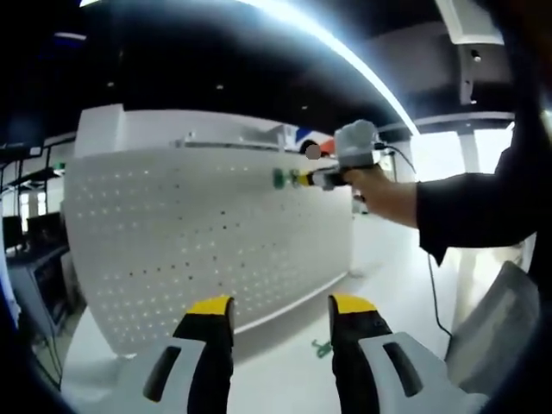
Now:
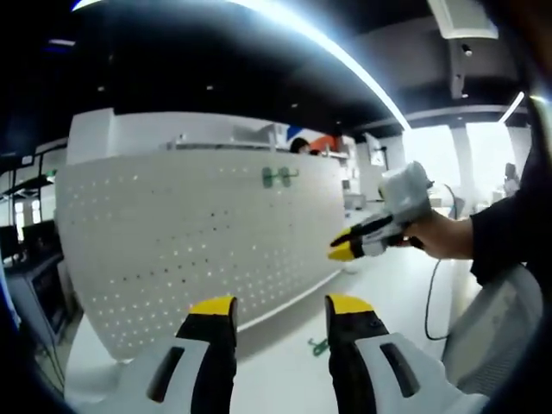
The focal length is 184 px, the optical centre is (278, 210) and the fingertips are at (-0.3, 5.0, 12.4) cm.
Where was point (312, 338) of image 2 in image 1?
[316, 339]
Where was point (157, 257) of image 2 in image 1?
[164, 253]
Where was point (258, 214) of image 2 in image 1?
[267, 214]
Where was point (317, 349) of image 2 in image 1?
[321, 351]
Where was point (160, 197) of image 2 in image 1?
[169, 193]
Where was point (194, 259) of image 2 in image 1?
[202, 256]
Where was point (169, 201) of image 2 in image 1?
[178, 198]
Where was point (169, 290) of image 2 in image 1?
[175, 286]
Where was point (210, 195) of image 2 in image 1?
[219, 194]
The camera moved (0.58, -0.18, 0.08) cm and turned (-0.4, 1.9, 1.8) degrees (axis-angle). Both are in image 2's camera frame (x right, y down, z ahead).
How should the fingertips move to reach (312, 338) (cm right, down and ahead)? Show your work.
Same point in image 1: (316, 339)
Lens distortion: too large to triangulate
Depth ≈ 28.7 cm
Right of the camera ≈ 6.5 cm
Down from the camera ≈ 24.5 cm
Offset = (right, down, depth) - fingertips = (6.5, 24.5, 28.7) - (-0.3, 5.0, 12.4) = (6.8, 19.5, 16.3) cm
Is that point where the fingertips would close? no
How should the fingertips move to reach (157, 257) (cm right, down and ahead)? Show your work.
Same point in image 1: (164, 253)
Lens distortion: too large to triangulate
Depth ≈ 24.0 cm
Right of the camera ≈ -19.4 cm
Down from the camera ≈ 7.4 cm
Offset = (right, down, depth) - fingertips = (-19.4, 7.4, 24.0) - (-0.3, 5.0, 12.4) = (-19.1, 2.4, 11.6) cm
Is that point where the fingertips would close? no
